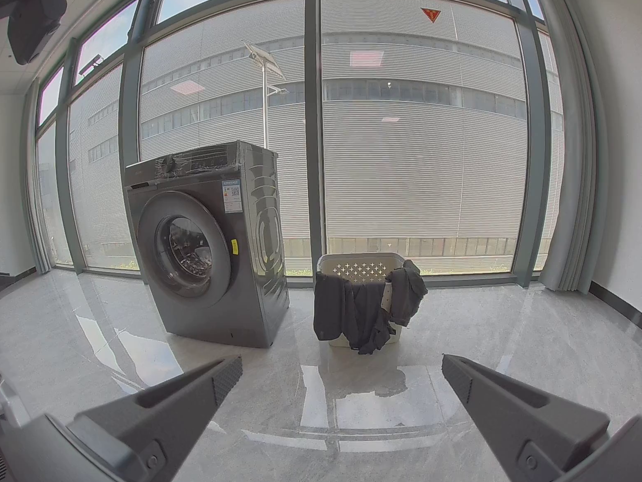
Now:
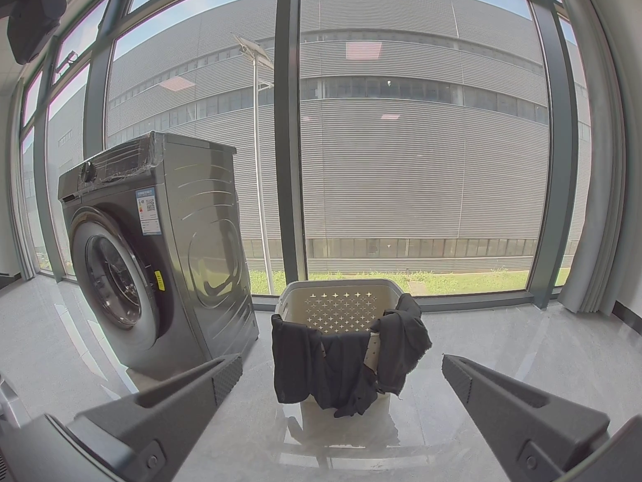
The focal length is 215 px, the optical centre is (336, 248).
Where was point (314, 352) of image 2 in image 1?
[347, 297]
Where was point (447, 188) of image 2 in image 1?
[440, 186]
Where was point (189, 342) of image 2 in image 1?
[250, 296]
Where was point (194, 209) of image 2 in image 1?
[258, 197]
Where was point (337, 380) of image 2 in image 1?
[362, 319]
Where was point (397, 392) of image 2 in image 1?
[405, 324]
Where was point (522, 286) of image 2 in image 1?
[507, 269]
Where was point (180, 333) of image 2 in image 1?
[243, 292]
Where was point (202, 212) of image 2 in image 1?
[262, 200]
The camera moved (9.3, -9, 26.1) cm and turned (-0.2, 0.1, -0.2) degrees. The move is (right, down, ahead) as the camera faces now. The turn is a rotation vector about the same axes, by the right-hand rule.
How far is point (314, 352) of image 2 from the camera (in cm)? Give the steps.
In image 1: (347, 297)
Lens distortion: too large to triangulate
Estimated depth ≈ 50.8 cm
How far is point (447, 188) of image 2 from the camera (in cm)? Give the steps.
In image 1: (440, 186)
Lens distortion: too large to triangulate
Estimated depth ≈ 98.4 cm
